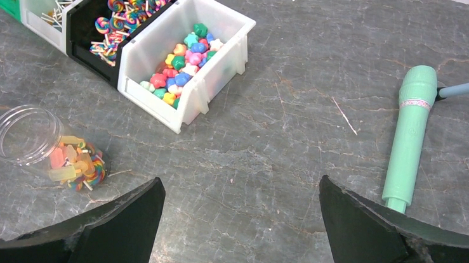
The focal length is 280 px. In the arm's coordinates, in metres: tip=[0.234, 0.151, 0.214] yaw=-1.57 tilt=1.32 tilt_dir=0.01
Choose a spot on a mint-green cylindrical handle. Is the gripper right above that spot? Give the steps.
Mint-green cylindrical handle: at (417, 94)
Spot straight below the gripper: (249, 237)
Error right in the image ≈ 0.225 m
Error up in the image ≈ 0.176 m
Image right, in the arm's axes = (cos(yaw), sin(yaw)) = (cos(-1.57), sin(-1.57)) = (0.001, -1.000)
Image up, in the arm's axes = (-sin(yaw), cos(yaw)) = (1.000, 0.001)
Move = error right × image right + error up × image up = 0.225 × (0.001, -1.000) + 0.176 × (1.000, 0.001) = (0.176, -0.225) m
New position = tip + move = (0.234, 0.151) + (0.176, -0.225) = (0.410, -0.074) m
Length of the move = √(0.176² + (-0.225)²) = 0.286 m
Lined up (within 0.02 m)? 0.286 ≥ 0.02, so no
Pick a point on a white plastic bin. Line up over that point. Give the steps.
White plastic bin: at (145, 52)
Spot straight below the gripper: (249, 237)
Error right in the image ≈ -0.147 m
Error up in the image ≈ 0.247 m
Image right, in the arm's axes = (cos(yaw), sin(yaw)) = (cos(-1.57), sin(-1.57)) = (0.001, -1.000)
Image up, in the arm's axes = (-sin(yaw), cos(yaw)) = (1.000, 0.001)
Move = error right × image right + error up × image up = -0.147 × (0.001, -1.000) + 0.247 × (1.000, 0.001) = (0.247, 0.147) m
New position = tip + move = (0.234, 0.151) + (0.247, 0.147) = (0.481, 0.298) m
Length of the move = √(0.247² + 0.147²) = 0.287 m
Lined up to begin with (within 0.02 m)? 0.287 ≥ 0.02, so no
